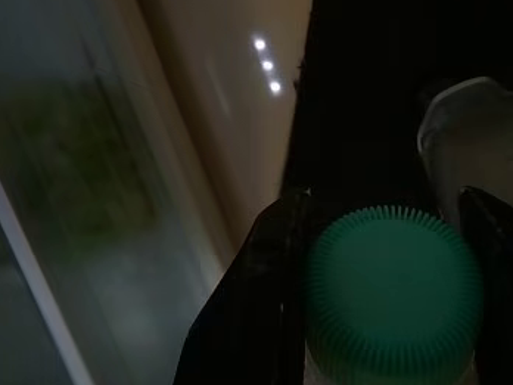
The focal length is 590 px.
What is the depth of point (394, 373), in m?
0.082
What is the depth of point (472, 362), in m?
0.092
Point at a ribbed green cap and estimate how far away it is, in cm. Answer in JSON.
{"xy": [392, 276], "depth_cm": 8.9}
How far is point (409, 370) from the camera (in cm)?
8.2
